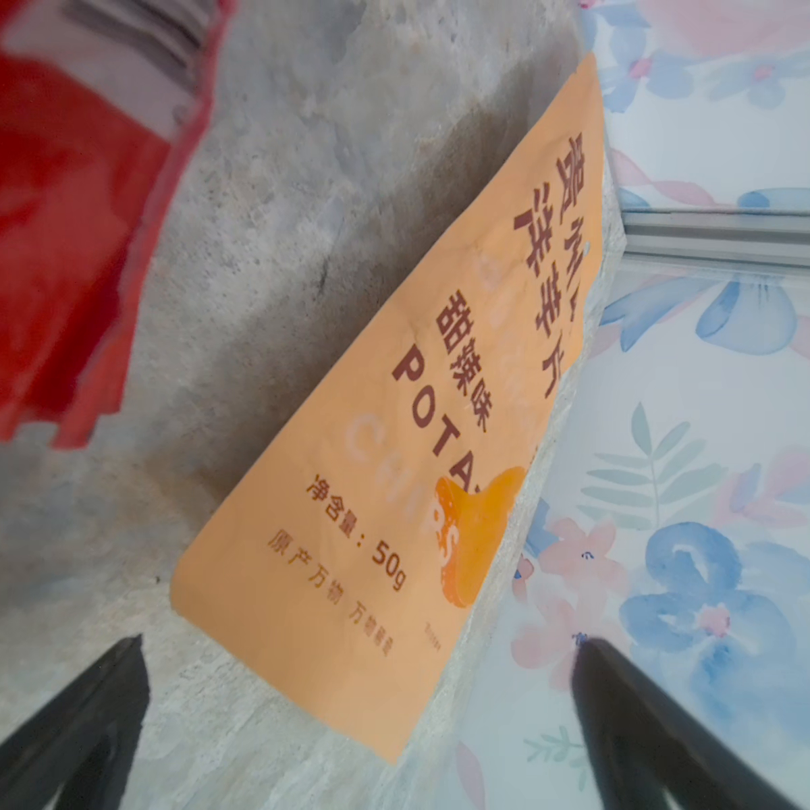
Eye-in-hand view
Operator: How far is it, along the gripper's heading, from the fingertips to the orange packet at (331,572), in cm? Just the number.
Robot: 2.3
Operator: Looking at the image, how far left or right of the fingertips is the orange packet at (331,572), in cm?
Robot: 1.0 to the left
